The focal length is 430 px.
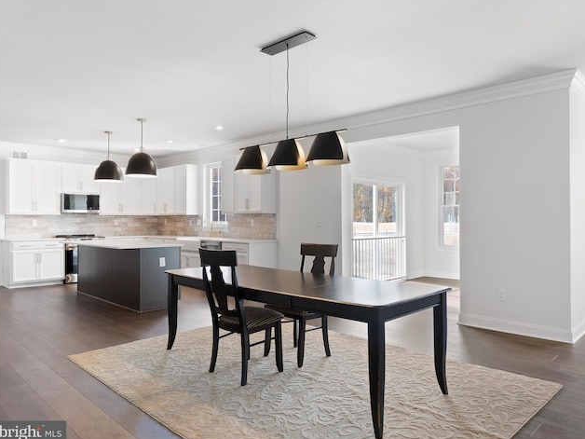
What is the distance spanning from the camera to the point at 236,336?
14.6 ft

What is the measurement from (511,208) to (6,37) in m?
4.89

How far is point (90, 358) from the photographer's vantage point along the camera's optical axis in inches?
146

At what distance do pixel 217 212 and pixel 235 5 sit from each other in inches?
237

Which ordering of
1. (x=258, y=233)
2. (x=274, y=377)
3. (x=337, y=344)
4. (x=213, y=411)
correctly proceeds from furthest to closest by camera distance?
(x=258, y=233)
(x=337, y=344)
(x=274, y=377)
(x=213, y=411)

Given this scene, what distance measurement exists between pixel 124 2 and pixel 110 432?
8.73 feet

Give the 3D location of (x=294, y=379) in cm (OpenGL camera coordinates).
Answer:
(2, -121, -326)

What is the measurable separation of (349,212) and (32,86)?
4.32 meters

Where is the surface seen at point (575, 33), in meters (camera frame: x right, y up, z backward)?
(2.18, 1.44, -3.34)

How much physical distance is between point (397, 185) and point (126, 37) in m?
5.94

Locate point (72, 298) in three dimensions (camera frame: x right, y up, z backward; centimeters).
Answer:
(-331, -119, -647)

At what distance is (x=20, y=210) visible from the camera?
7666 millimetres

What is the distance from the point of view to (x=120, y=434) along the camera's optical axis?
242 cm

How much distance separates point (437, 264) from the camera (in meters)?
8.64

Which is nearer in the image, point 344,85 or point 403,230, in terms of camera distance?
point 344,85

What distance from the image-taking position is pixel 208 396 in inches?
116

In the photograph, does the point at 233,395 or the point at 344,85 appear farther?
the point at 344,85

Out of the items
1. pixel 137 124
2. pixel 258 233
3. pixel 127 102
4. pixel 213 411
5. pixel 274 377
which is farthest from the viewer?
pixel 258 233

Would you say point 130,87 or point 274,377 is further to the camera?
point 130,87

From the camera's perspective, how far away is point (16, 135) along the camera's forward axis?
7214 mm

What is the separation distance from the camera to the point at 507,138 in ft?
15.1

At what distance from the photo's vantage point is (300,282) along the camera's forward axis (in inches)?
131

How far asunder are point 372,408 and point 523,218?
304 cm
